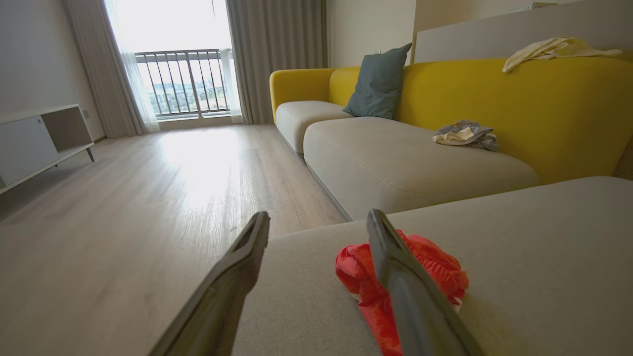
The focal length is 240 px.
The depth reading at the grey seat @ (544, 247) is 0.38 m.
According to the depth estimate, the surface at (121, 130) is 2.80 m from the camera.
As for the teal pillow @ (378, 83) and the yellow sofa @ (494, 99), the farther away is the teal pillow.
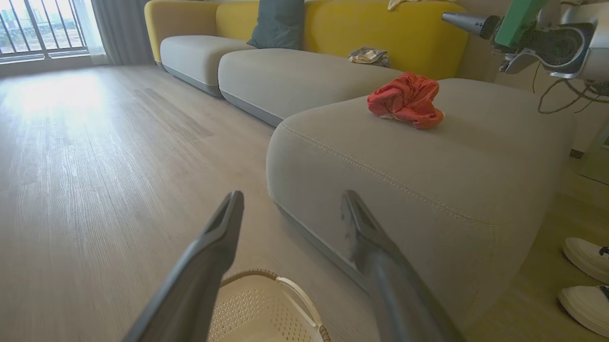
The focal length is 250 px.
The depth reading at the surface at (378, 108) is 0.58 m.
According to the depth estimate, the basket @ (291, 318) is 0.47 m from the camera.
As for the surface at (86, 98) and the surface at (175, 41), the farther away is the surface at (175, 41).
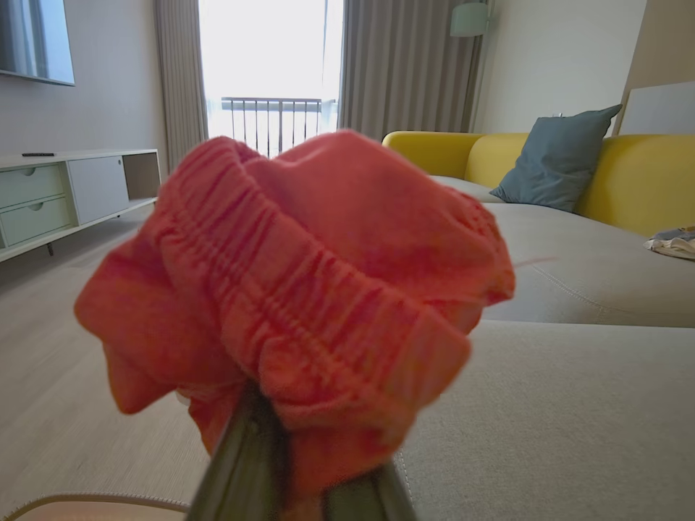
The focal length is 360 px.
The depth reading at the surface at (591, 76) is 2.04 m.
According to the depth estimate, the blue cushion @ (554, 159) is 1.53 m from the camera.
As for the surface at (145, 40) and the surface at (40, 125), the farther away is the surface at (145, 40).
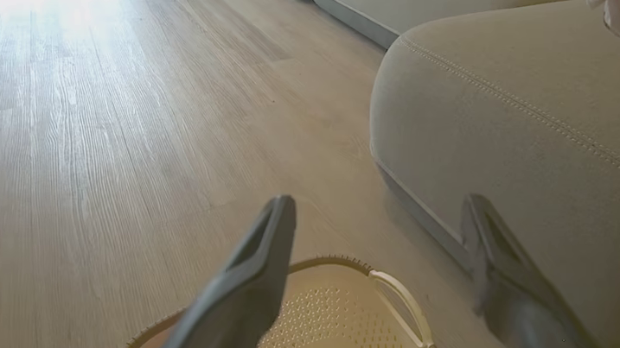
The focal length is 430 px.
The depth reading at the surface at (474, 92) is 0.51 m.
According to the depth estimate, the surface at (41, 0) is 1.86 m from the camera.
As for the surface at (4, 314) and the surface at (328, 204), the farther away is the surface at (328, 204).
